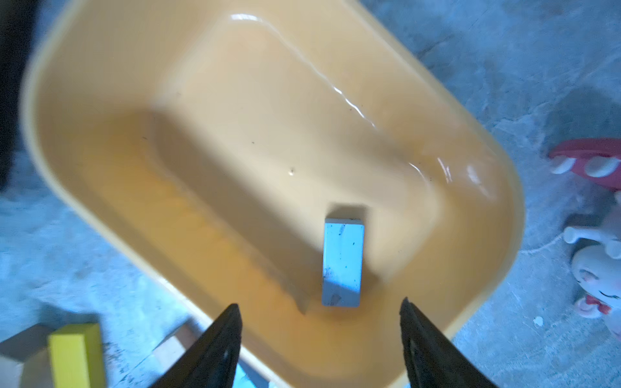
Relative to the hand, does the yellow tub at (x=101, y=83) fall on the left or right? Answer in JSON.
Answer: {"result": "left"}
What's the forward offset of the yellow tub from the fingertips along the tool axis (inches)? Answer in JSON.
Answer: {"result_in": 3.4}
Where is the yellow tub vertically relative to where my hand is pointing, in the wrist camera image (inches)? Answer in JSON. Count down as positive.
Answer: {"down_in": -3.3}
